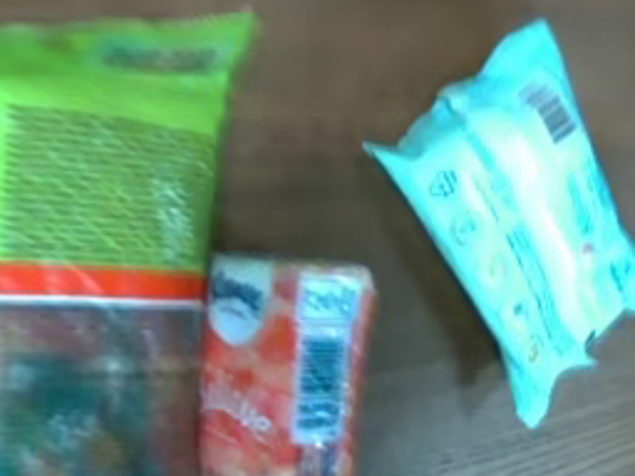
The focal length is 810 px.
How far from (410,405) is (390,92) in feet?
0.374

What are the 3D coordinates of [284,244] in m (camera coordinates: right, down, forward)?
(-0.011, 0.002, 0.265)

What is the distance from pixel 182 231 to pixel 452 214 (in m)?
0.097

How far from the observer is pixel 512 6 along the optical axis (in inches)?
12.26

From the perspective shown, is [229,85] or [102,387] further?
[229,85]

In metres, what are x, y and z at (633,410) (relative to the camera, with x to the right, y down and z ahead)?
(0.150, 0.082, 0.370)

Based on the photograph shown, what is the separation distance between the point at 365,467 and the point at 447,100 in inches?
5.31

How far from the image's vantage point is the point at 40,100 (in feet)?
0.656

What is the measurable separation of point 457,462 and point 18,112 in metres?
0.208

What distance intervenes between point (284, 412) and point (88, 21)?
0.120 metres

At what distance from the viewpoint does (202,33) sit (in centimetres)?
22.0

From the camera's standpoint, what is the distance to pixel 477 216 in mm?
275

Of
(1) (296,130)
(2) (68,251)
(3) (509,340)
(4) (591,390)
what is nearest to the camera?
(2) (68,251)

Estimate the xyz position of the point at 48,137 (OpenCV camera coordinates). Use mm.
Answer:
(-66, -24, 202)

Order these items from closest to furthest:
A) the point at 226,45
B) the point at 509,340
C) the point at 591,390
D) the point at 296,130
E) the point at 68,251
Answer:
1. the point at 68,251
2. the point at 226,45
3. the point at 296,130
4. the point at 509,340
5. the point at 591,390

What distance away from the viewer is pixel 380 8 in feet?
0.918

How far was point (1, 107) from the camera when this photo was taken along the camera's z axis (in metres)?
0.195

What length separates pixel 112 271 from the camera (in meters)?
0.216

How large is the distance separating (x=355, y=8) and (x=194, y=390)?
5.37 inches

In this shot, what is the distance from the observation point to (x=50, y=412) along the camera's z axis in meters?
0.207

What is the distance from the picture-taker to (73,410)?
0.690 feet

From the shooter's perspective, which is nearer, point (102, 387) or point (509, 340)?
point (102, 387)
